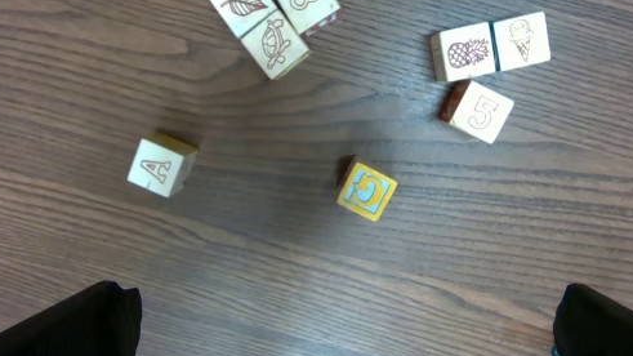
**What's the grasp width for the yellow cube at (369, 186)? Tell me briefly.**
Best guess: 31 mm.

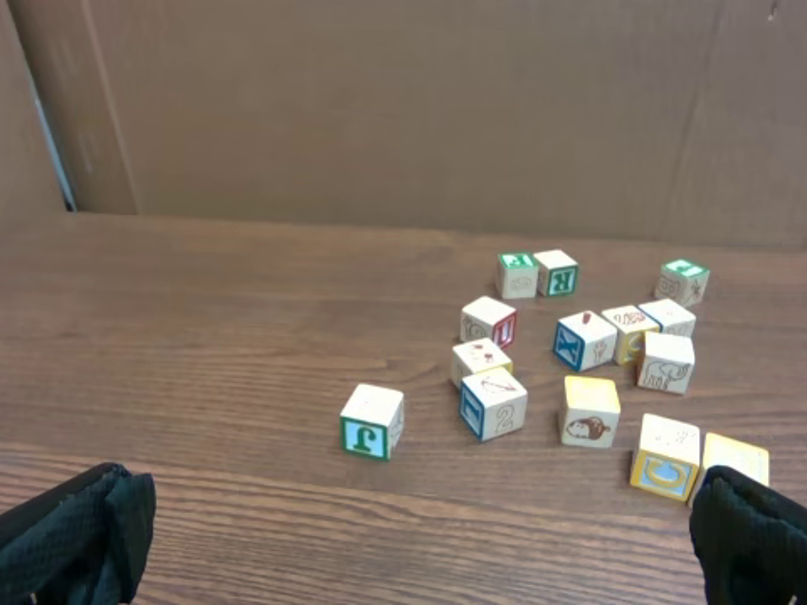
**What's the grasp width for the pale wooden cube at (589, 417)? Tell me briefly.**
Best guess: 32 mm.

